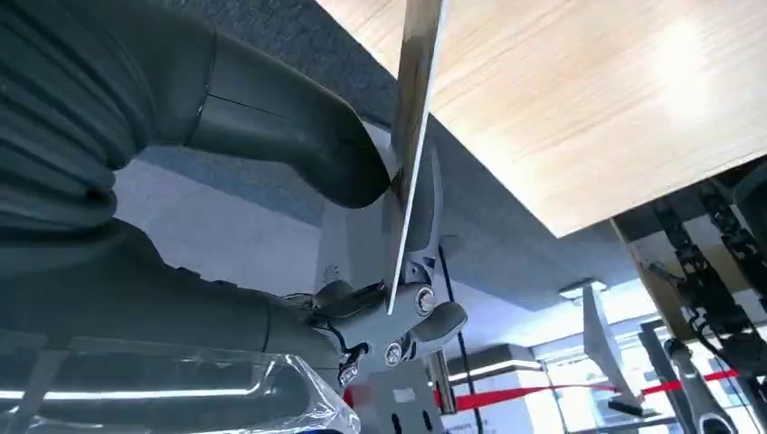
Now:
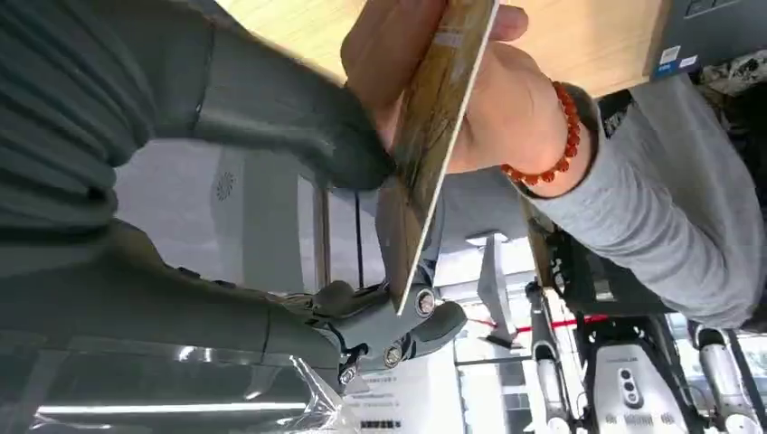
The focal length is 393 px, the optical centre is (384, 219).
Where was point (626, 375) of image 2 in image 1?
out of view
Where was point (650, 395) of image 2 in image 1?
out of view
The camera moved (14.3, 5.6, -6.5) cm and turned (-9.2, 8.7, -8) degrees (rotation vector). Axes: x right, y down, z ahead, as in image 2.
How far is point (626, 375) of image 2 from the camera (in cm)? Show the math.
In image 1: out of view, so can't triangulate
Depth: about 143.3 cm
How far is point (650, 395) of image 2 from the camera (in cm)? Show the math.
In image 1: out of view, so can't triangulate
Depth: about 138.2 cm
